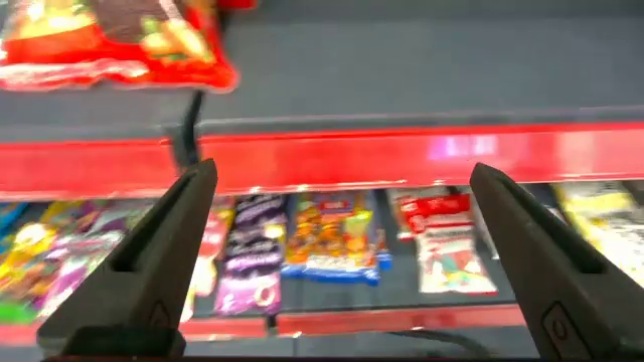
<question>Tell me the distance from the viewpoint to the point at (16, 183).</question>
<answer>about 0.220 metres</answer>
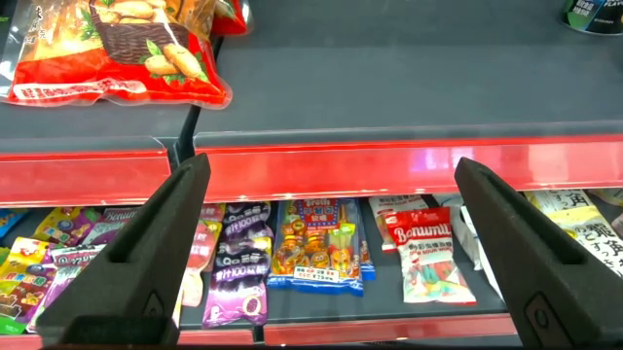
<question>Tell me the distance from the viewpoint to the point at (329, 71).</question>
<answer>about 0.282 metres</answer>
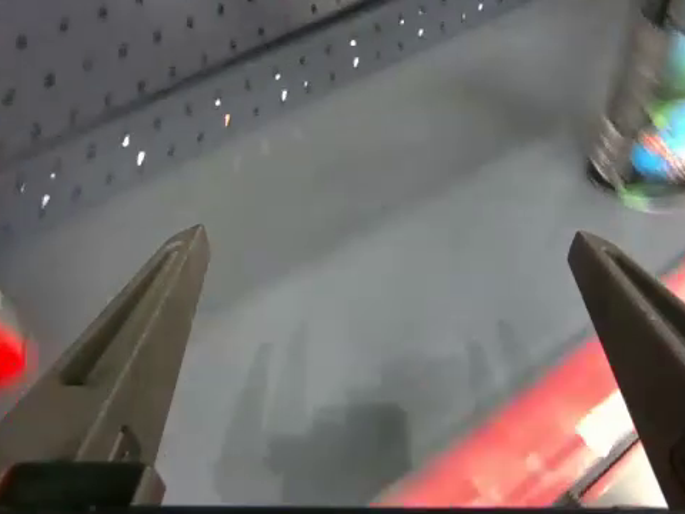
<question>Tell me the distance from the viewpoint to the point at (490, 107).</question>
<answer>about 0.365 metres</answer>
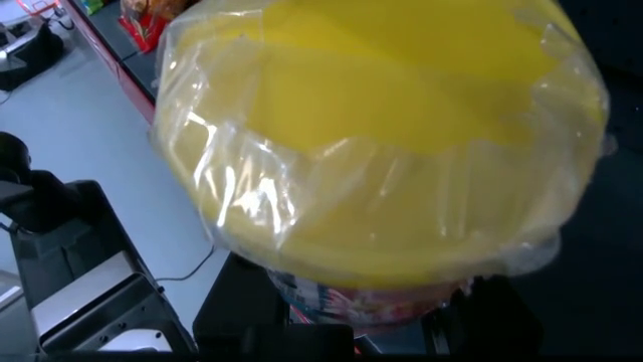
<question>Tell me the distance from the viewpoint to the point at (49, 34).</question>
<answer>about 2.491 metres</answer>
